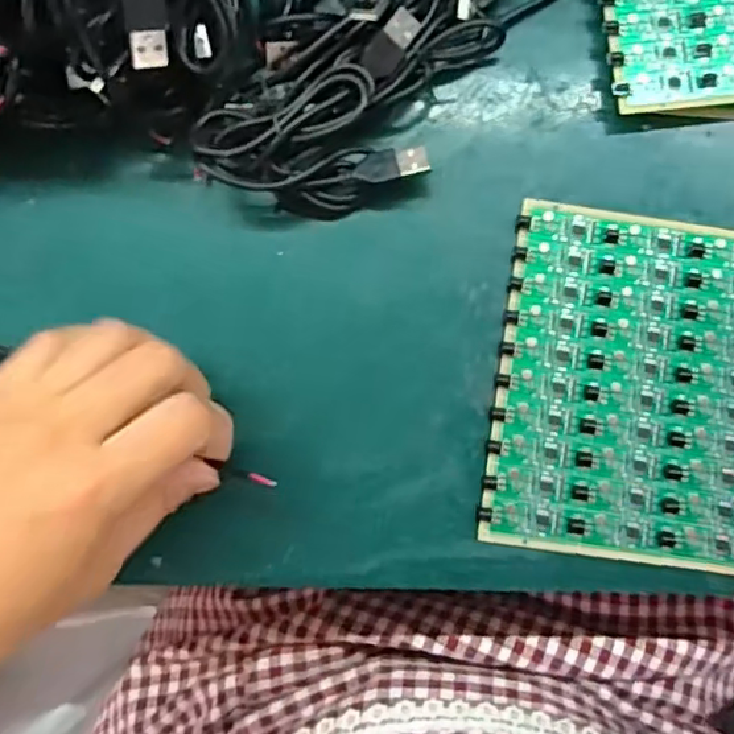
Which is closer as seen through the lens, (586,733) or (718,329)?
(718,329)

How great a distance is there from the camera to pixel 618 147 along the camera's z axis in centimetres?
30.9

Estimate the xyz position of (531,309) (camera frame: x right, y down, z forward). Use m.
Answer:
(0.070, -0.025, 0.307)

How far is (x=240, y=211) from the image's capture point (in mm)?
324

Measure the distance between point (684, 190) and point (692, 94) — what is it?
0.136ft

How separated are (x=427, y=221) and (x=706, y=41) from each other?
0.14 m

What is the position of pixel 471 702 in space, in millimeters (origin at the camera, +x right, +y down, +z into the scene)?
(52, 157, 369)

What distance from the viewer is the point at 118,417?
25.8 centimetres

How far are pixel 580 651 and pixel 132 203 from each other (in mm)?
300

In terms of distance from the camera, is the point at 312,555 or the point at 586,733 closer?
the point at 312,555

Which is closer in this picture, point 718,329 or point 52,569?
point 52,569

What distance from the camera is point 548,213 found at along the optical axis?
1.005 feet

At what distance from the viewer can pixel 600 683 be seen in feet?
1.28

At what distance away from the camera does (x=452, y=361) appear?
1.026 feet

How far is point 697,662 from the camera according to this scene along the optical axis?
38.1cm

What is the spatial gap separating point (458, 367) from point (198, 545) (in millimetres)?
123

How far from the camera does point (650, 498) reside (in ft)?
1.00

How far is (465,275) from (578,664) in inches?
8.13

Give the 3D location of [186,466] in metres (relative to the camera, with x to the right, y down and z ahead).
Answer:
(-0.063, 0.034, 0.286)

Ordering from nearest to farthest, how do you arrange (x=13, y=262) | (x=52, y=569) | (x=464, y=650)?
(x=52, y=569), (x=13, y=262), (x=464, y=650)

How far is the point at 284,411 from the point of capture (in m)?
0.32

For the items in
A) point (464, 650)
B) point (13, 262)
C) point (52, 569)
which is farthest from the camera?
point (464, 650)

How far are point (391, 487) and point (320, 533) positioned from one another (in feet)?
0.11
